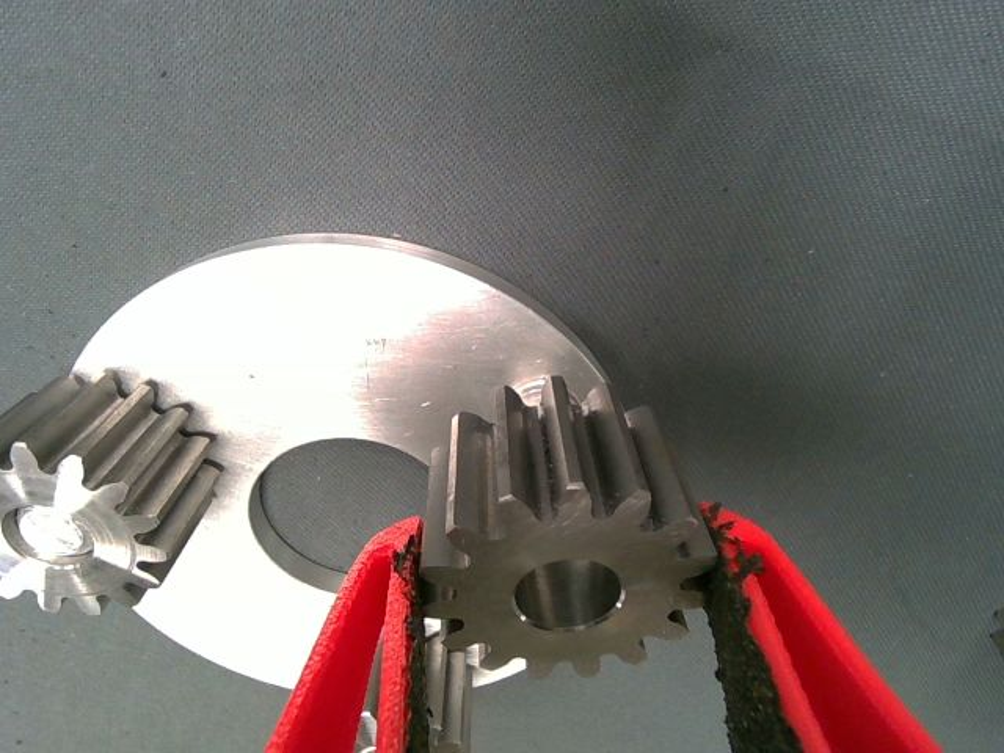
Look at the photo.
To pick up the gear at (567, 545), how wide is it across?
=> 3.9 cm
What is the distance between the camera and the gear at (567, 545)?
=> 7.8 cm
